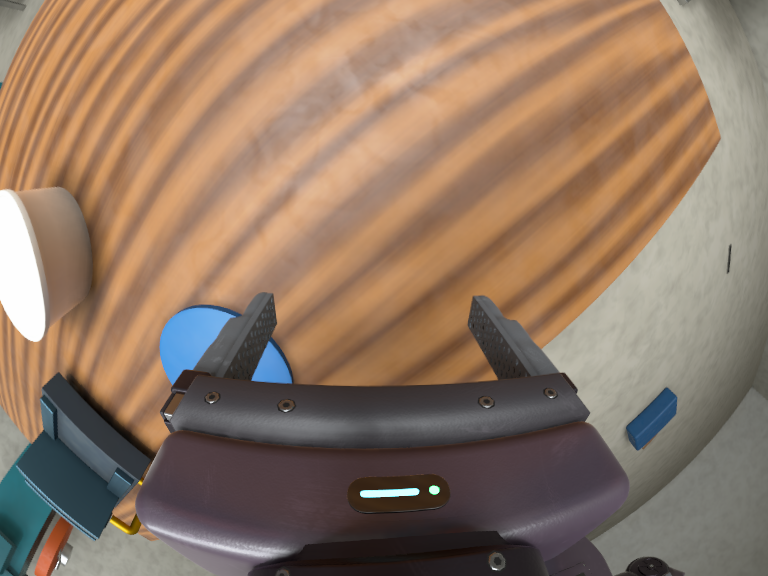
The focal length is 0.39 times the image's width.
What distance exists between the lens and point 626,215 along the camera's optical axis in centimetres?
24.2

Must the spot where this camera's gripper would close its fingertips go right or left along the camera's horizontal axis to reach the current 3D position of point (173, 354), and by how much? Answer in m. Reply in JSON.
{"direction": "left", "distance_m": 0.224}

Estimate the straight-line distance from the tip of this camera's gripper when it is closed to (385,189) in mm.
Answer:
111

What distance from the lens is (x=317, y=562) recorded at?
0.098 feet

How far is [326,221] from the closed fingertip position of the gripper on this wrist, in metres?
0.10

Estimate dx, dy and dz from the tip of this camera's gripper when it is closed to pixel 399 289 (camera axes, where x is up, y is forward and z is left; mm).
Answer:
(11, 95, -19)

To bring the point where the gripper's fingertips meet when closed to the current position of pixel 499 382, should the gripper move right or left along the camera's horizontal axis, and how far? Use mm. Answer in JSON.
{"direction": "right", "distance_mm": 38}

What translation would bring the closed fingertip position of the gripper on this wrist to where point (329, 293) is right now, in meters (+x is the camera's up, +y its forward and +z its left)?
(0.008, 0.093, 0.042)

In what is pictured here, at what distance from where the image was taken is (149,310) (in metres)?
0.25

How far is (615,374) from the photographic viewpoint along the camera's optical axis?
4.986ft

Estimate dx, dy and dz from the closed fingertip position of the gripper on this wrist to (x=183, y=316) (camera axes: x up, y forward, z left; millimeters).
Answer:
(-16, 82, 193)

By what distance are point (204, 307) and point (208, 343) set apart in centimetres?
3.8

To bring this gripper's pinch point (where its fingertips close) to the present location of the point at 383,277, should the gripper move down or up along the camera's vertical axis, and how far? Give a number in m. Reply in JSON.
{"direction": "up", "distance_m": 0.021}

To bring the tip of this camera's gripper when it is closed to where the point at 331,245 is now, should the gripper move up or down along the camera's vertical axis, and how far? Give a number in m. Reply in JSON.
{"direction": "up", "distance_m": 0.047}

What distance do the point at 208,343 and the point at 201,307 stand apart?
0.125 ft

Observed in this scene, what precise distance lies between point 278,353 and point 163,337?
0.447 ft

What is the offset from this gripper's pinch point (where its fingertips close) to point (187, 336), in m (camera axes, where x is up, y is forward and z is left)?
(-0.037, 0.090, 0.195)

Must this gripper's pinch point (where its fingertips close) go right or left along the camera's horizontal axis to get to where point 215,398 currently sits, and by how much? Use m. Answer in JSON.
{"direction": "left", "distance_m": 0.038}

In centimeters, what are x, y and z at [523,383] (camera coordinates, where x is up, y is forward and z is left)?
(-2.7, 7.6, -4.0)

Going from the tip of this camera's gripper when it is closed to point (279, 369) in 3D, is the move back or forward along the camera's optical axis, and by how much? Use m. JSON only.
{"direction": "forward", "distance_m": 0.109}
